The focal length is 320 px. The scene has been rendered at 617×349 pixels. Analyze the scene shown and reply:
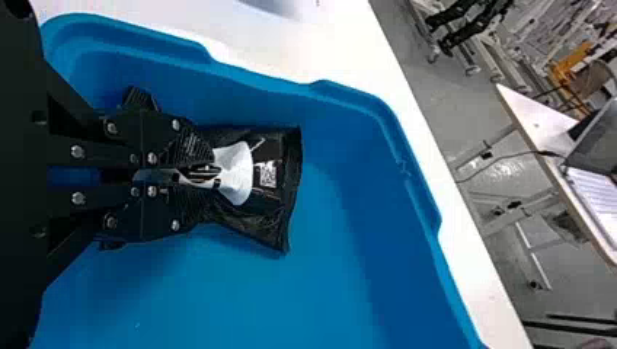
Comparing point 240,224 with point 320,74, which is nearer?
point 240,224

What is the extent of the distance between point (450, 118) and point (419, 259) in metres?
2.48

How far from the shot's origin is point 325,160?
0.29 metres

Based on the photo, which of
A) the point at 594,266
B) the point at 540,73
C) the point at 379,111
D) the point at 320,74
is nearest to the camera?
the point at 379,111

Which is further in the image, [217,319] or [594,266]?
[594,266]

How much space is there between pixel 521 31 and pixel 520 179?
2.74m

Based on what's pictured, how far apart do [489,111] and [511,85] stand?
1.17 metres

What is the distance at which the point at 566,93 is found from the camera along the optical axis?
415.3cm

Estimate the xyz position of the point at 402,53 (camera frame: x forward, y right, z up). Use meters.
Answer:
(2.591, 0.736, 0.991)

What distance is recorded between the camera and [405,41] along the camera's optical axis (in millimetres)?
2745

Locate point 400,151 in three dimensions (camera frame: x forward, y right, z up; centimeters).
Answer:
(25.7, 7.2, 1.7)

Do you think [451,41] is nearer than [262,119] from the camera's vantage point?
No

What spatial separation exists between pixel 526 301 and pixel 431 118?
127.7 cm

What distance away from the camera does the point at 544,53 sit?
4.28m

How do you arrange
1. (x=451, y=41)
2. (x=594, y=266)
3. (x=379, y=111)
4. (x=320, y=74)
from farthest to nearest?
(x=451, y=41), (x=594, y=266), (x=320, y=74), (x=379, y=111)

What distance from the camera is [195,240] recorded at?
0.21 meters

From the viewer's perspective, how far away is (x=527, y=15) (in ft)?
13.18

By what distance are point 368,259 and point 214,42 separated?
0.25 metres

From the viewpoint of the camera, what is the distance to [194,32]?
0.31m

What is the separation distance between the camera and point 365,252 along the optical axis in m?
0.26

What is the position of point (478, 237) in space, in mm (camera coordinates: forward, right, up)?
(383, 201, -79)

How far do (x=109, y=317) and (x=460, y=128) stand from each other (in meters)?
2.62

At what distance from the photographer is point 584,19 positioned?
3.85 meters
